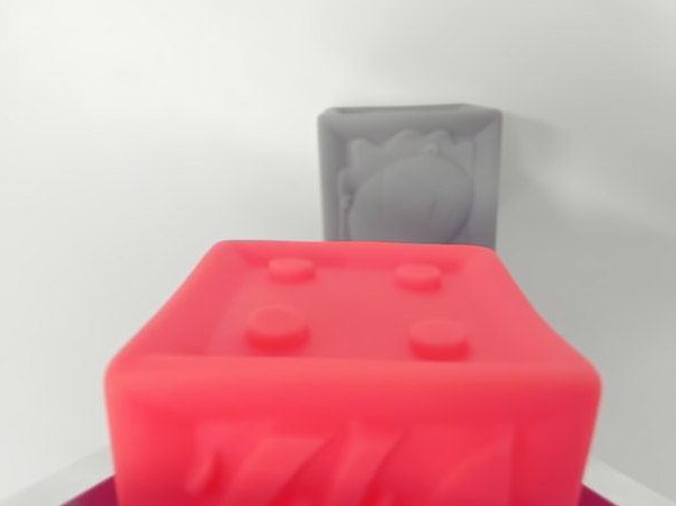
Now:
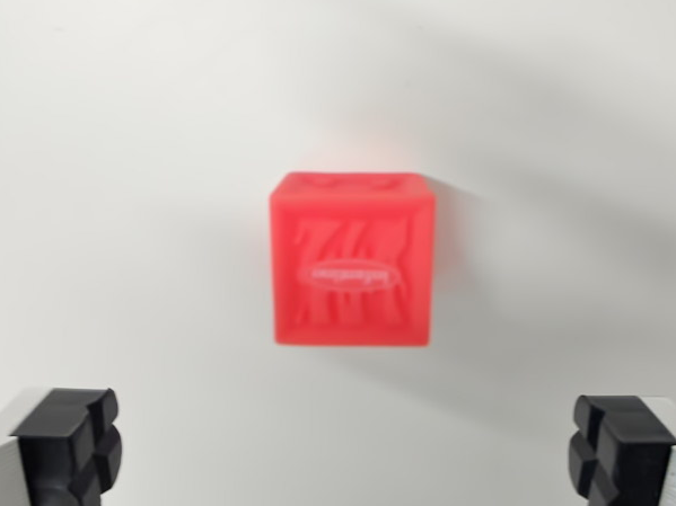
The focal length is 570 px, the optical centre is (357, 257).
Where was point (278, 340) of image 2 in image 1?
out of view
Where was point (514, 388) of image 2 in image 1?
out of view
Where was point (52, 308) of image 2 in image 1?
out of view
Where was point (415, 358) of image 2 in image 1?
out of view
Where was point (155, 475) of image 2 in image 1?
out of view
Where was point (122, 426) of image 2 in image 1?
out of view
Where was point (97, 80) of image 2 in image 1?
out of view
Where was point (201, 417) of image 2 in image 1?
out of view
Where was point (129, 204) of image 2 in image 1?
out of view
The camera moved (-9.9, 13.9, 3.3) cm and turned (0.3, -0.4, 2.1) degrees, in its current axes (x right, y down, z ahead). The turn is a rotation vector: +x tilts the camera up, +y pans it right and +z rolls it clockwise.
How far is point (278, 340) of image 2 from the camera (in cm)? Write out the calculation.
In image 1: out of view, so can't triangulate
Estimated depth ≈ 19.4 cm
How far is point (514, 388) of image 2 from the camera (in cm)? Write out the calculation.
In image 1: out of view, so can't triangulate
Estimated depth ≈ 25.7 cm
